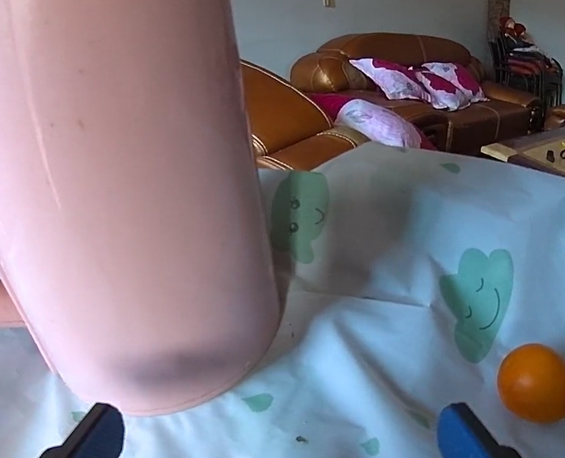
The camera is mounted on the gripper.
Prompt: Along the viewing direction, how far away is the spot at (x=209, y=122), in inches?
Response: 5.1 inches.

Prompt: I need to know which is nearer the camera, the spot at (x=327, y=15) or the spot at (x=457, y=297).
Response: The spot at (x=457, y=297).

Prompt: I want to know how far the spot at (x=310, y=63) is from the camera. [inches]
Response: 91.2 inches.

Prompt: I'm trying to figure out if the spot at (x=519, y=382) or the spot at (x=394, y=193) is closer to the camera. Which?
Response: The spot at (x=519, y=382).

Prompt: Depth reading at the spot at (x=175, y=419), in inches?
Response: 5.9 inches.

